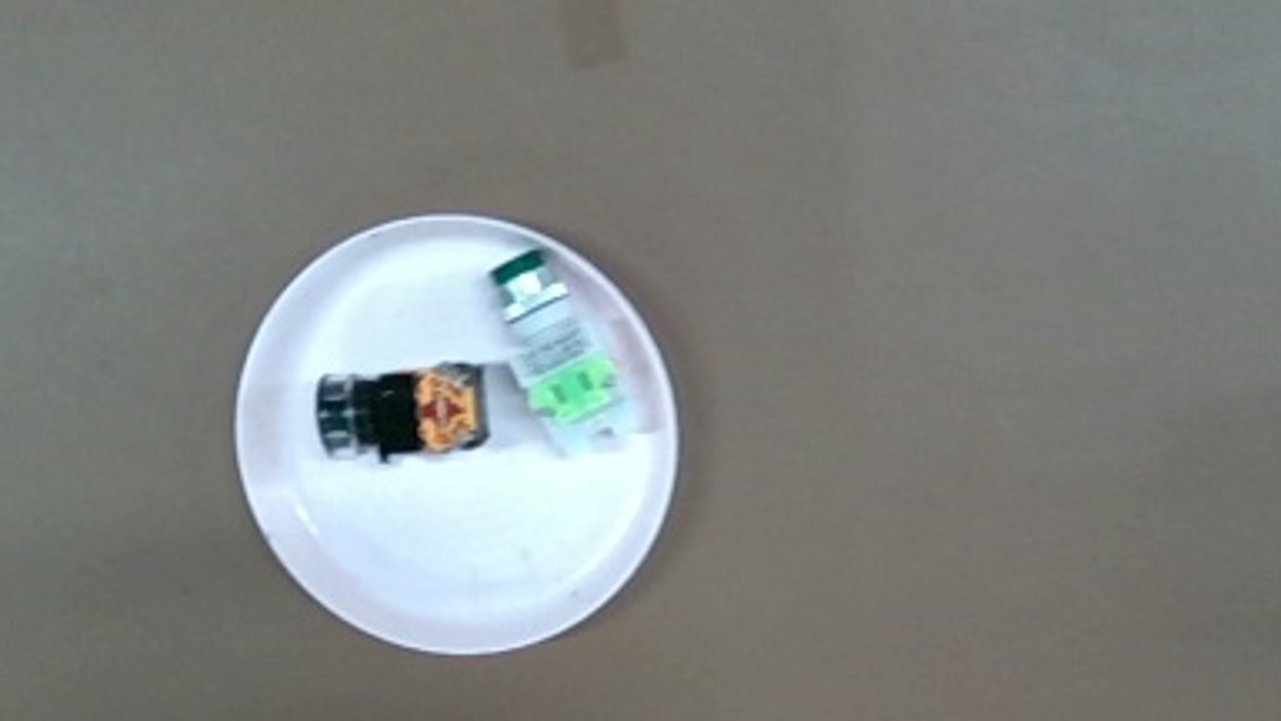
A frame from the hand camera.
Operator: Teleop here, how wide is the small pale pink plate seen at column 462, row 572 so I can set the jaws? Spell it out.
Robot: nineteen centimetres
Operator: If you measured straight from the orange switch seen at column 411, row 412 to the small pale pink plate seen at column 462, row 572 with a ruler, what would you get? Spell it out.
Robot: eight centimetres
